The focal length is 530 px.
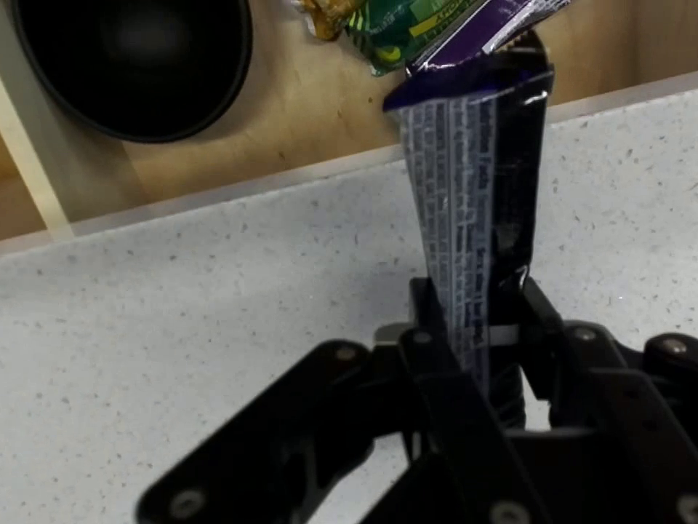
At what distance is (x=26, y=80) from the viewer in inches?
11.36

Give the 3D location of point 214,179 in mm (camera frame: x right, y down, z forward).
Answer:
(-93, -58, 374)

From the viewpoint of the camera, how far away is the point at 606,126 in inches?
7.81

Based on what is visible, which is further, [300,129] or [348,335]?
[300,129]

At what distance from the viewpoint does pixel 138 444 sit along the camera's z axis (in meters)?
0.27

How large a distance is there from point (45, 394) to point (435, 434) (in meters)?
0.24

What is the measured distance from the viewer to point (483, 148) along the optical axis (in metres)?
0.13

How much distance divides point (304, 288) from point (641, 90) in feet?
0.54

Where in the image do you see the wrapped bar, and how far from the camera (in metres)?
(459,210), 0.136 metres

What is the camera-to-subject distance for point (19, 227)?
18.54 inches

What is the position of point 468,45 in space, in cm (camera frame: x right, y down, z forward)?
(7.0, -12.6, 30.5)

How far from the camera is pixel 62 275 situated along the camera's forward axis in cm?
23.6

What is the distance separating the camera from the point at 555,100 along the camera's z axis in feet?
1.11

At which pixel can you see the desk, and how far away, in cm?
[162, 378], 25.4 cm

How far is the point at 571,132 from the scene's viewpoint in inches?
7.87

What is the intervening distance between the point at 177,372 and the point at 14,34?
0.651 feet

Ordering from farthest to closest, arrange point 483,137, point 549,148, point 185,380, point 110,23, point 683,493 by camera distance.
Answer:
point 110,23, point 185,380, point 549,148, point 483,137, point 683,493

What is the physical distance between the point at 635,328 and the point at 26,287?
0.27 meters

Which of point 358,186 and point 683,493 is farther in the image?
point 358,186
